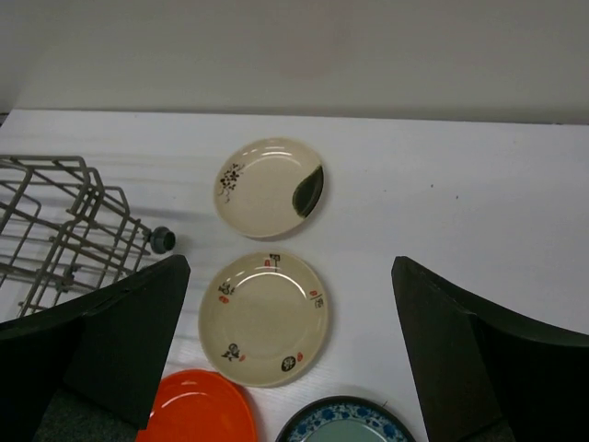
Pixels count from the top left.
**Question:** Find the depth of the point at 311,124. No need to be exact.
**Answer:** 21 inches

**Question:** The point at 435,336: less than 6 inches from camera? Answer yes or no.
**Answer:** yes

**Question:** Is it the case that the small caster at 163,240 is closer to the camera than the point at 20,115? Answer yes or no.
**Answer:** yes

**Question:** what depth is the cream plates at 264,317 at
No need to be exact.
**Answer:** 16 inches

**Question:** Distance from the point at 305,149 to the small caster at 163,240? No need to be exact.
**Answer:** 9 inches

**Question:** If I drew a straight line from the cream plates at 264,317 to the point at 463,139, how long would it be? No need to be exact.
**Answer:** 13 inches

**Question:** between the point at 513,337 and the point at 305,149 which is further from camera
**Answer:** the point at 305,149

**Question:** I'd like the distance from the camera to the point at 394,204. No need to be exact.
**Answer:** 17 inches

